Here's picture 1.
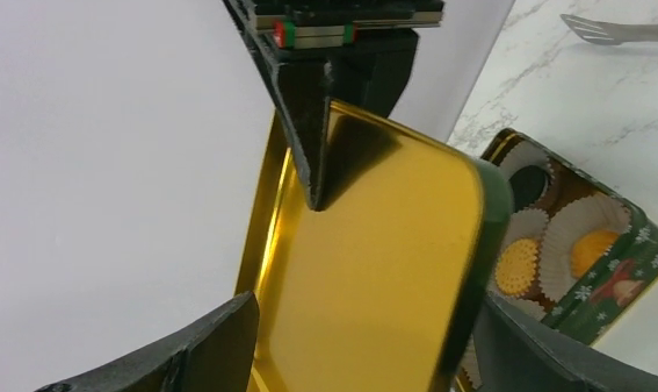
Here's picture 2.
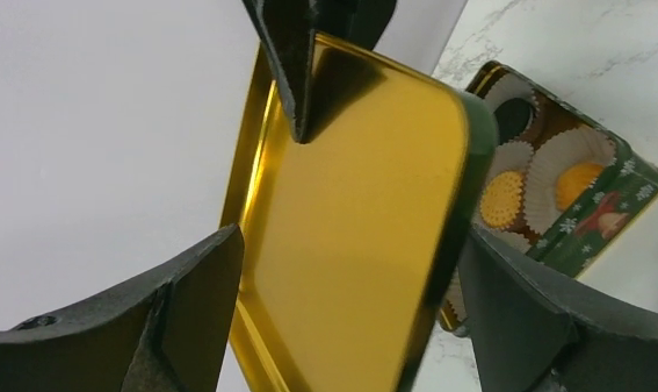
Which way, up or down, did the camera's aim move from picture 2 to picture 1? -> Up.
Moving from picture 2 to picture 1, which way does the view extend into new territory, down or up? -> Up.
